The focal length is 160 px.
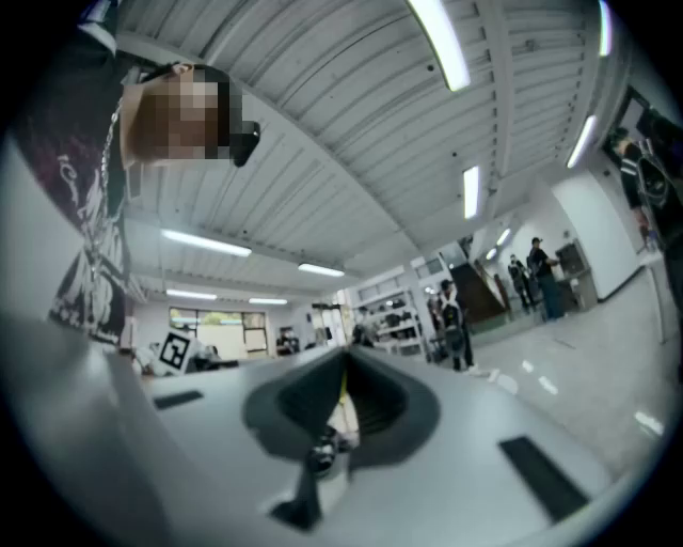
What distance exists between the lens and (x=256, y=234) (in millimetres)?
2401

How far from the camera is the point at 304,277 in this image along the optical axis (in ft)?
14.917

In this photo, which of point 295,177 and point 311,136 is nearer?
point 311,136

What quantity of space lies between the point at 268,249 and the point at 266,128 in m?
2.056

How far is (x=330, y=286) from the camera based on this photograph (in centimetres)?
597.9

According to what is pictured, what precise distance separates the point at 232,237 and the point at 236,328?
15.266 feet

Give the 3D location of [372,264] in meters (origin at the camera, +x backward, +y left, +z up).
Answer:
(-4.801, -0.789, 0.132)

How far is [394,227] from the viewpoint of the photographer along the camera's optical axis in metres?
2.732

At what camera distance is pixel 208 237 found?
195.6 centimetres

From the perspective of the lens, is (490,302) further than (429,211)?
Yes

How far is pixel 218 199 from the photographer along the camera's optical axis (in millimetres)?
1588

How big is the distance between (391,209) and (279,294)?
4.061 meters

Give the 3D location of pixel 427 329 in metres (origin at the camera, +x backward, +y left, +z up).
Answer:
(-3.696, -2.054, -1.556)

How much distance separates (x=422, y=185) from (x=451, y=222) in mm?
1806

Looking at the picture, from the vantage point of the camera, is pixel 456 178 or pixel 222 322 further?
pixel 222 322

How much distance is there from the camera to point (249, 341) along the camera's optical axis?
5.315 m

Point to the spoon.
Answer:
(344, 383)

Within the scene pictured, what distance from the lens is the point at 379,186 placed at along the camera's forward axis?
2.072 metres
